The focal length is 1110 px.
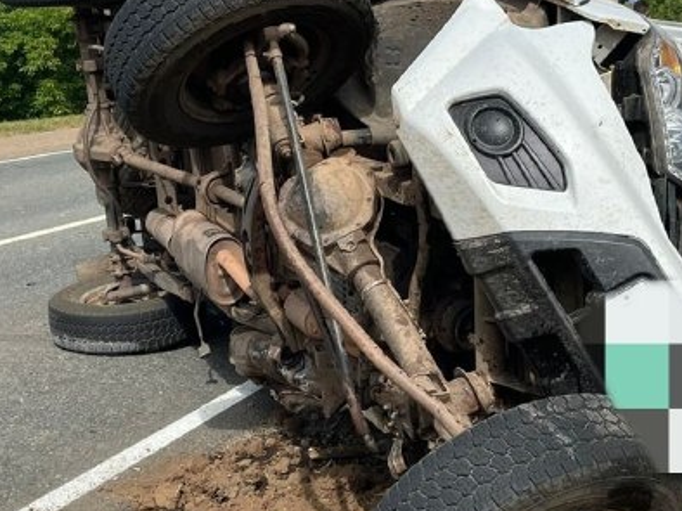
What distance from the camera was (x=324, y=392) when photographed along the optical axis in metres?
3.68

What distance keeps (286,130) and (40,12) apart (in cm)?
2201

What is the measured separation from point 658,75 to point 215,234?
176cm

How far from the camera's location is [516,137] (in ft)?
9.27

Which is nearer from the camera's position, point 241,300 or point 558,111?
point 558,111

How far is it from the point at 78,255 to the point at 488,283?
603cm

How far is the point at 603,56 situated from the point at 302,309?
3.99 feet

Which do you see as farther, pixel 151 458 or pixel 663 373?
pixel 151 458

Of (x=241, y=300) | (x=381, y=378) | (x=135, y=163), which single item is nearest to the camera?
(x=381, y=378)

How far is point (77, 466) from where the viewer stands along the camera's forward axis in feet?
14.9

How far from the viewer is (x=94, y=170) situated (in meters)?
5.66

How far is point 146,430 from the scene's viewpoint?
4923 millimetres

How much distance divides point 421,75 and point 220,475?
2.07m

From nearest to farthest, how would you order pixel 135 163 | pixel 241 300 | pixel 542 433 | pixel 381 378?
pixel 542 433 → pixel 381 378 → pixel 241 300 → pixel 135 163

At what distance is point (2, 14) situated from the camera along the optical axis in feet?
78.4

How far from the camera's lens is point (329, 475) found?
4.24m

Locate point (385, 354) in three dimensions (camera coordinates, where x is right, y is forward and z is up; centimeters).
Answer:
(12, 299, -27)

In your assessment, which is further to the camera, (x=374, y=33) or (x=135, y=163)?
(x=135, y=163)

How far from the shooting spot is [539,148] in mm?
2812

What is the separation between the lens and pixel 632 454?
2.48 metres

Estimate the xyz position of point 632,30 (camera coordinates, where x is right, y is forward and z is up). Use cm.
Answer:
(89, 334, 68)

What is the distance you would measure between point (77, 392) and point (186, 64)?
2493 mm

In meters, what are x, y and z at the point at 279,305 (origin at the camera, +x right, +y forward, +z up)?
(-0.20, 3.62, -0.16)
